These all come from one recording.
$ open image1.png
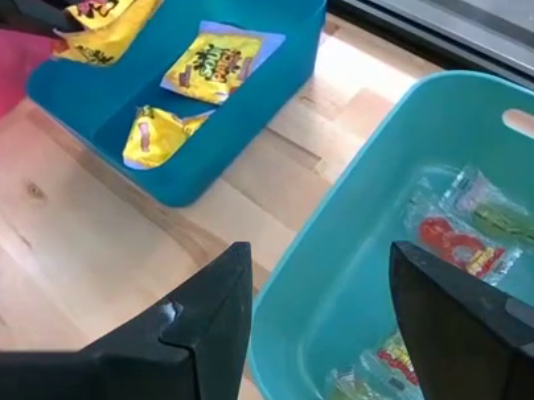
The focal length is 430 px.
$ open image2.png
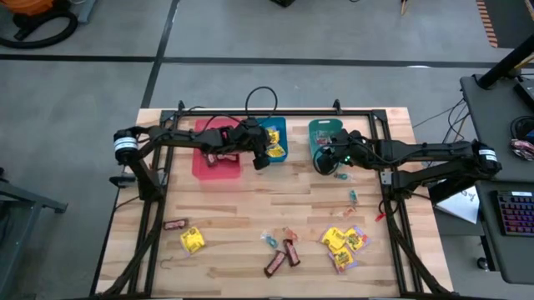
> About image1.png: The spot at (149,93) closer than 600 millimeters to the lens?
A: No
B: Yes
B
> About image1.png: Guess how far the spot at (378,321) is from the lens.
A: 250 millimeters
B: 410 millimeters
A
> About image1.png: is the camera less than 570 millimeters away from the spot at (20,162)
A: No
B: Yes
B
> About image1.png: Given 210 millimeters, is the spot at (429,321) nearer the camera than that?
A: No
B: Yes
B
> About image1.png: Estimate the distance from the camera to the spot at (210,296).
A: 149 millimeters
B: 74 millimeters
B
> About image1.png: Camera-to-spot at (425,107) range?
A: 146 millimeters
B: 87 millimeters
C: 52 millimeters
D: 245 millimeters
D
